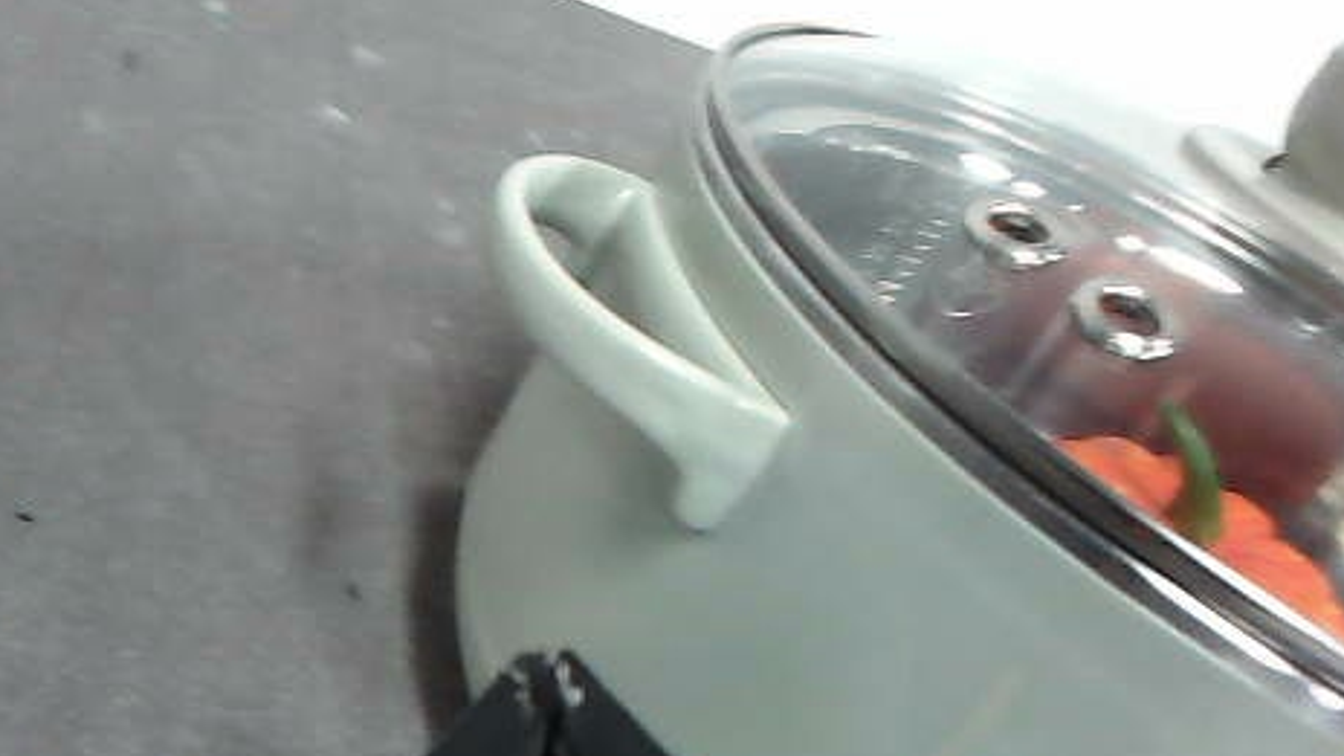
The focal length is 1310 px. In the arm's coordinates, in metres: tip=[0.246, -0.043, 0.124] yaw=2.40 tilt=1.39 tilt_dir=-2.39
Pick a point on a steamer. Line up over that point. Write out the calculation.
Steamer: at (902, 664)
Spot straight below the gripper: below the picture
Error right in the picture ~ 0.060 m
Error up in the picture ~ 0.043 m
Picture right, in the arm's axes = (cos(yaw), sin(yaw)) = (cos(2.40), sin(2.40)) = (-0.737, 0.675)
Picture up, in the arm's axes = (-sin(yaw), cos(yaw)) = (-0.675, -0.737)
Move = error right * picture right + error up * picture up = 0.060 * (-0.737, 0.675) + 0.043 * (-0.675, -0.737) = (-0.073, 0.009) m
New position = tip + move = (0.246, -0.043) + (-0.073, 0.009) = (0.173, -0.034) m
Distance to move = sqrt((-0.073)**2 + 0.009**2) = 0.074 m
Lined up before moving (within 0.02 m)? 0.074 >= 0.02, so no
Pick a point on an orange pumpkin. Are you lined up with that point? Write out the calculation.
Orange pumpkin: at (1238, 534)
Spot straight below the gripper: below the picture
Error right in the picture ~ 0.161 m
Error up in the picture ~ 0.125 m
Picture right, in the arm's axes = (cos(yaw), sin(yaw)) = (cos(2.40), sin(2.40)) = (-0.737, 0.675)
Picture up, in the arm's axes = (-sin(yaw), cos(yaw)) = (-0.675, -0.737)
Move = error right * picture right + error up * picture up = 0.161 * (-0.737, 0.675) + 0.125 * (-0.675, -0.737) = (-0.203, 0.017) m
New position = tip + move = (0.246, -0.043) + (-0.203, 0.017) = (0.043, -0.026) m
Distance to move = sqrt((-0.203)**2 + 0.017**2) = 0.204 m
Lined up (within 0.02 m)? 0.204 >= 0.02, so no
